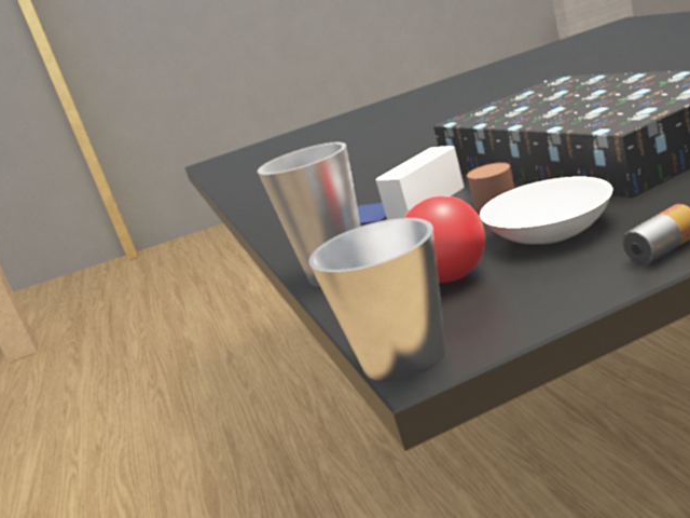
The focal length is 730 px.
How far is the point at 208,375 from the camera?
1994 millimetres

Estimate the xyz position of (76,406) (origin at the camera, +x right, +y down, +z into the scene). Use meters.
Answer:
(-0.740, 0.406, 2.059)

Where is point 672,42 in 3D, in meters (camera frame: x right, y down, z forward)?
(0.560, -0.370, 1.227)

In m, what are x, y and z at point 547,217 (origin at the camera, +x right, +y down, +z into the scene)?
(0.175, -0.036, 0.624)

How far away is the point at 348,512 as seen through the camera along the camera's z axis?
1.297 metres

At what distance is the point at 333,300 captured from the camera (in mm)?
441

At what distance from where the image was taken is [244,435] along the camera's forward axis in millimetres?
1647

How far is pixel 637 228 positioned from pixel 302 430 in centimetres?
120.5

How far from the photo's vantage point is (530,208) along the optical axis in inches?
25.01

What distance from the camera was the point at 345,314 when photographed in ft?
1.443

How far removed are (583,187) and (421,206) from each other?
16.2 cm

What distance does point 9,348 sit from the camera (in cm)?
253.0

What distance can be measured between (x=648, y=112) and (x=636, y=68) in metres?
0.531

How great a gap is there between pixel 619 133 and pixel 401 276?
29.8cm

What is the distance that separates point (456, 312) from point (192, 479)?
1.180 m

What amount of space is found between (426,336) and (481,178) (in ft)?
0.929

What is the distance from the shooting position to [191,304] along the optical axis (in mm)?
2561

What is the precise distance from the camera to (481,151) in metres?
0.791
